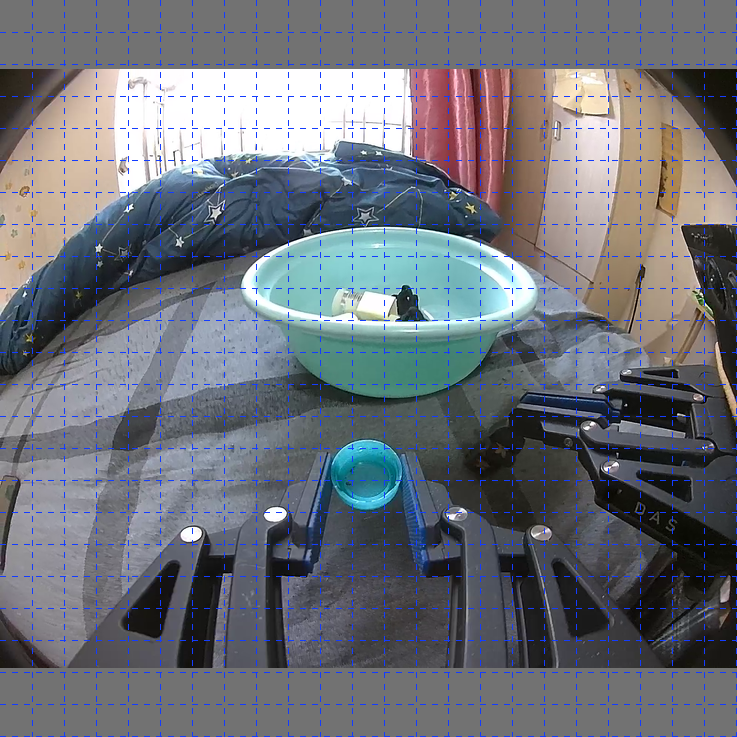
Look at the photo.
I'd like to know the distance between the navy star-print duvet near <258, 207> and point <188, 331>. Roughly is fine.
38 cm
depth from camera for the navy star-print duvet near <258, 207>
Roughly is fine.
51 cm
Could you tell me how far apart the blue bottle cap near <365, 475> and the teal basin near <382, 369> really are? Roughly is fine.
9 cm
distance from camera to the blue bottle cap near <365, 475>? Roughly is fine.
12 cm
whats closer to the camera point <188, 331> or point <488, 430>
point <488, 430>
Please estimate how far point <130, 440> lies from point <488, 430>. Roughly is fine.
32 cm
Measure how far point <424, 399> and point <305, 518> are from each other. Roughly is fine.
17 cm
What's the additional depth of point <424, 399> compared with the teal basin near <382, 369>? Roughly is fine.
4 cm
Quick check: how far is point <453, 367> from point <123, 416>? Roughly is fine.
33 cm
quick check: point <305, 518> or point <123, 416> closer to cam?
point <305, 518>
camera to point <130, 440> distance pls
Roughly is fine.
20 cm
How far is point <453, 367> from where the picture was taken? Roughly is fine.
21 cm
